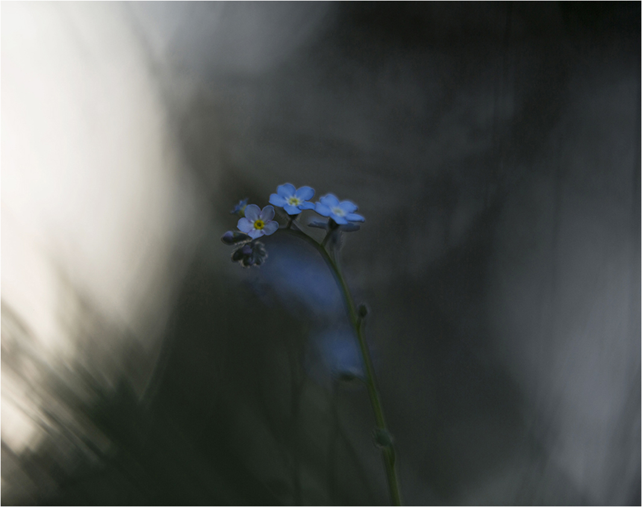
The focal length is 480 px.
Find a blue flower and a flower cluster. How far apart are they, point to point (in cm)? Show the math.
Blue flower: at (338, 210), depth ≈ 7.6 cm
Flower cluster: at (292, 207), depth ≈ 7.5 cm
Gap across the image ≈ 0.7 cm
Depth gap = 7.6 - 7.5 = 0.1 cm
Straight-line distance = √(gap across the image² + depth gap²) = √(0.7² + 0.1²) = 0.7 cm
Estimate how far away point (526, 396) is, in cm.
11.3
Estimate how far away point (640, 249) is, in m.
0.110
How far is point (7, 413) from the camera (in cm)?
9.0
